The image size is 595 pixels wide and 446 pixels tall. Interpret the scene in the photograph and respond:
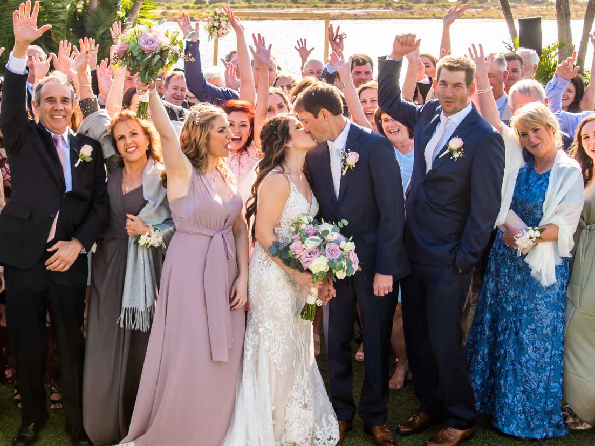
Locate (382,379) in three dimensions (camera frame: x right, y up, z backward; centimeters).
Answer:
(56, -104, -519)

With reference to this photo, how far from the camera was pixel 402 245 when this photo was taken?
16.5ft

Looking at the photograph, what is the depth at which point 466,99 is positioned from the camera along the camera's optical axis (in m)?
4.99

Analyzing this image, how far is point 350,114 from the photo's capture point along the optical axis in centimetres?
582

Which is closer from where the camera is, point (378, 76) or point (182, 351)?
point (182, 351)

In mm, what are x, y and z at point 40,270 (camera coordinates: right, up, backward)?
(-1690, -309, -4815)

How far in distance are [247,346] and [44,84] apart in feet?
7.51

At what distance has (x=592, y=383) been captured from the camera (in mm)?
5334

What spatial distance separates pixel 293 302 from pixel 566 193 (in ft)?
6.33

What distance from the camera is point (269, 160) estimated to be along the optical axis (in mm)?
4935

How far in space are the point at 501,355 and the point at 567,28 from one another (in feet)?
40.2

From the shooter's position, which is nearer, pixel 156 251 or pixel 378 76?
pixel 156 251

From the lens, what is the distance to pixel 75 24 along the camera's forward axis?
14.9 metres

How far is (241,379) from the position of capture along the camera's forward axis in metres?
4.88

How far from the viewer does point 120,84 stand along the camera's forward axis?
5.24m

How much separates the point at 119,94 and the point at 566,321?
351 centimetres

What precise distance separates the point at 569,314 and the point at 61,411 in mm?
3690

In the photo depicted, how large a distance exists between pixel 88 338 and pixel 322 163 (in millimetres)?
1969

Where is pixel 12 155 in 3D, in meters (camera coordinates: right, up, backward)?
(-1.86, 0.44, -4.72)

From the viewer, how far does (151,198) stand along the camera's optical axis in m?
4.92
